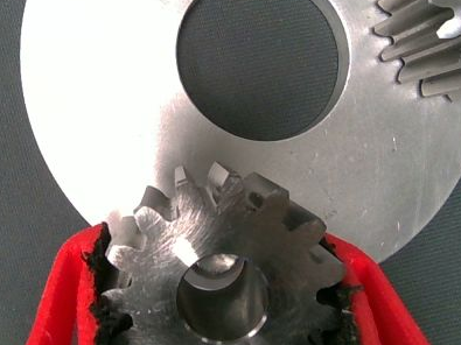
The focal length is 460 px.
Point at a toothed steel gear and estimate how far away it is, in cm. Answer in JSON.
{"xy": [223, 265], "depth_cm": 8.6}
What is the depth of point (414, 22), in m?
0.12
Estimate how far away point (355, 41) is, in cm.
13.1
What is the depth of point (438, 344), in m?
0.13
